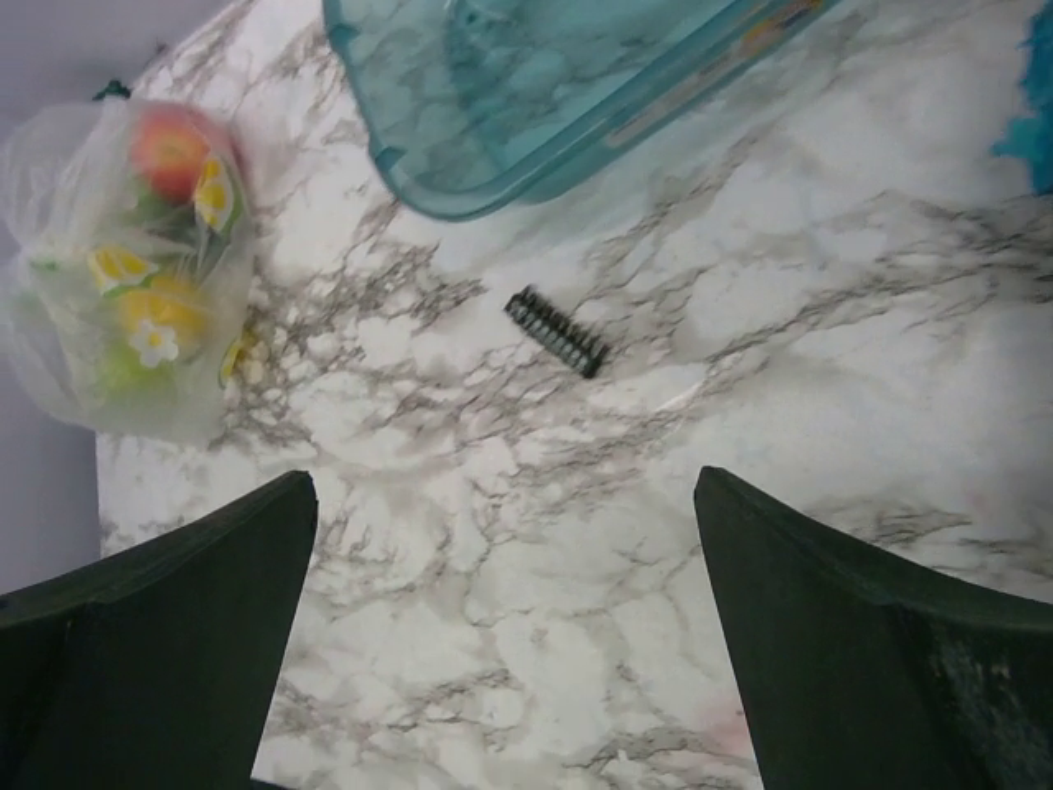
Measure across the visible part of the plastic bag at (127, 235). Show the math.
Physical span: about 26.9 cm
Opposite edges: (127, 101), (127, 432)
Span in the image = 432 - 101 = 331 px
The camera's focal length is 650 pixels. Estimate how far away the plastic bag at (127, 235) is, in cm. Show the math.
Depth = focal length * physical span / span in the image = 650 * 26.9 / 331 = 52.8 cm
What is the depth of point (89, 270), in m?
0.48
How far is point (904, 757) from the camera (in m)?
0.07
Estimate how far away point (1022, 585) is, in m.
0.29
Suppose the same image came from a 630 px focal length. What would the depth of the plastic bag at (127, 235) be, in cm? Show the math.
Depth = focal length * physical span / span in the image = 630 * 26.9 / 331 = 51.2 cm
